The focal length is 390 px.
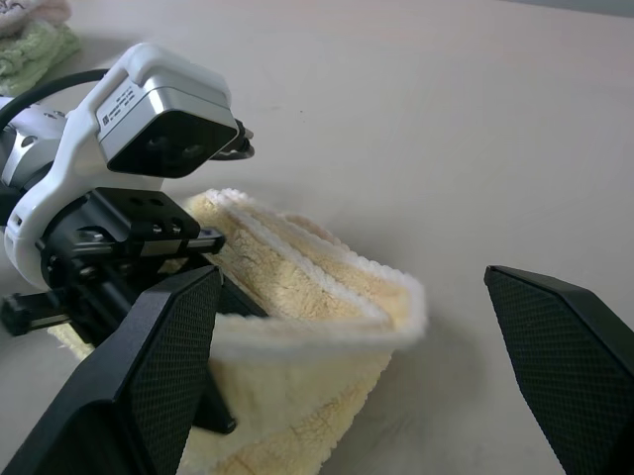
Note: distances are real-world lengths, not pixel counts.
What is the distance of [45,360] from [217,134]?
17.6cm

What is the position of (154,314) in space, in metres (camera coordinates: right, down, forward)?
(-0.028, 0.014, 0.070)

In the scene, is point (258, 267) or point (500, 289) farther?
point (258, 267)

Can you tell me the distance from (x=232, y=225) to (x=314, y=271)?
2.24 inches

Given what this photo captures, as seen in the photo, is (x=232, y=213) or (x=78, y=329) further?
(x=232, y=213)

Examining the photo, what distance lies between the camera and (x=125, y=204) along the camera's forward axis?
0.159 m

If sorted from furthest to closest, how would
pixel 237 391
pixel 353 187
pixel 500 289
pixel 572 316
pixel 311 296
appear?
pixel 353 187, pixel 311 296, pixel 237 391, pixel 500 289, pixel 572 316

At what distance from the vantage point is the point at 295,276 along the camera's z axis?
0.684ft

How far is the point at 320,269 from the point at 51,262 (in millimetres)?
121

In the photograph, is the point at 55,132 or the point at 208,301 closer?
the point at 208,301

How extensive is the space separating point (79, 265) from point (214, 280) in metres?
0.076

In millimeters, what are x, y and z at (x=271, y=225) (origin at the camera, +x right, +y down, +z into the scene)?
(-23, -8, 225)

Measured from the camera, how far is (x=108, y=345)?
64 millimetres

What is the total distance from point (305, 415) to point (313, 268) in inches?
2.86

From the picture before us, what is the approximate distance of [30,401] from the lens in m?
0.210

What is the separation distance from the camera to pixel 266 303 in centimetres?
20.5

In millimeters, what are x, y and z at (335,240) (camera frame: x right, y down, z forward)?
(14, 1, 231)

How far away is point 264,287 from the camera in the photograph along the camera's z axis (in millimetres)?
209

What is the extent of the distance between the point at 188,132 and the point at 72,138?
4.7 centimetres

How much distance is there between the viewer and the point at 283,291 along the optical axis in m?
0.206

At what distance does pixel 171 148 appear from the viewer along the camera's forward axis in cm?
15.5

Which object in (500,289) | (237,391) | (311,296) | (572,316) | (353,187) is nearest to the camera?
(572,316)

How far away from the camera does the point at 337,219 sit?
0.917 ft
